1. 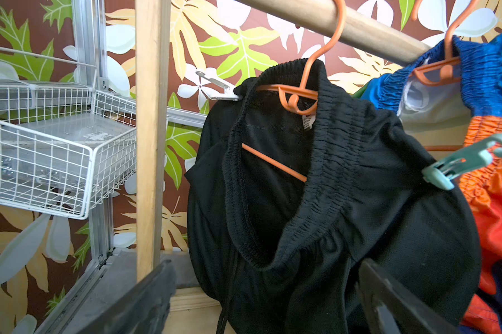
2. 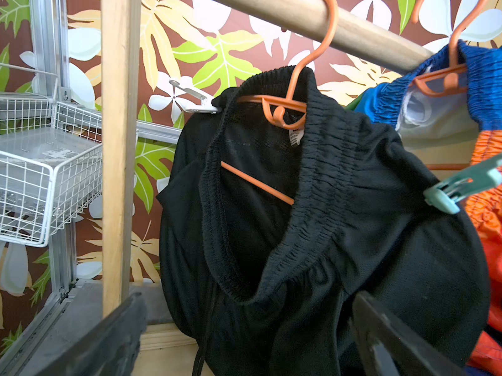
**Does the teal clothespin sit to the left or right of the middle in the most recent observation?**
right

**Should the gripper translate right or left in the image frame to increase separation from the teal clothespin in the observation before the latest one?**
left

